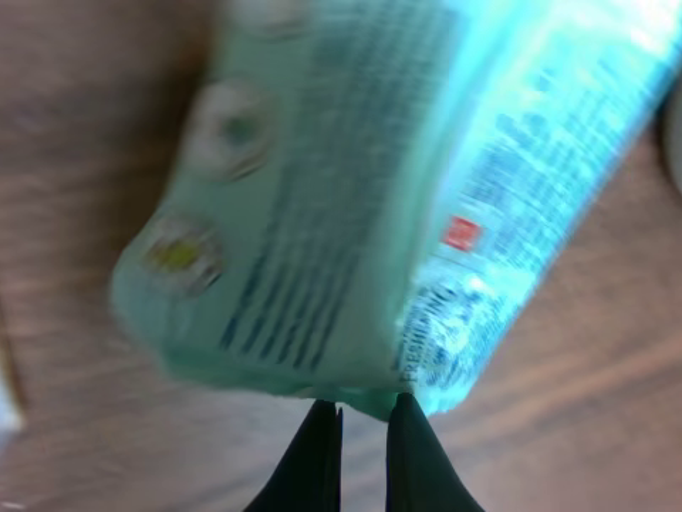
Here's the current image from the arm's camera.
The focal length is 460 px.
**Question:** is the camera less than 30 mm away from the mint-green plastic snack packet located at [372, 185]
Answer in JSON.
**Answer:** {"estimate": false}

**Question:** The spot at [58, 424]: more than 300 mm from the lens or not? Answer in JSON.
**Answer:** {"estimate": false}

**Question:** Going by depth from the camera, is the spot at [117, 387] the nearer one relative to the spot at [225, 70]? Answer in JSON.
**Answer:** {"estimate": false}

